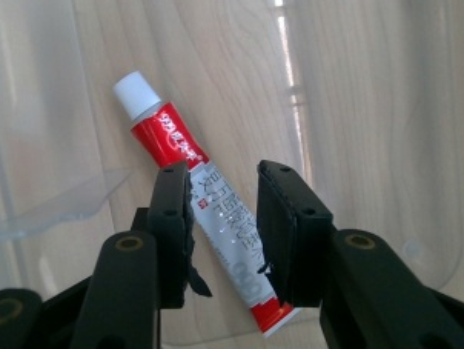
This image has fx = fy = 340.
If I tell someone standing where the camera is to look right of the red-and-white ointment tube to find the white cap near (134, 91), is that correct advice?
no
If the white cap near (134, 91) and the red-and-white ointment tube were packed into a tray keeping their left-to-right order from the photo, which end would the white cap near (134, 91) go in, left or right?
left
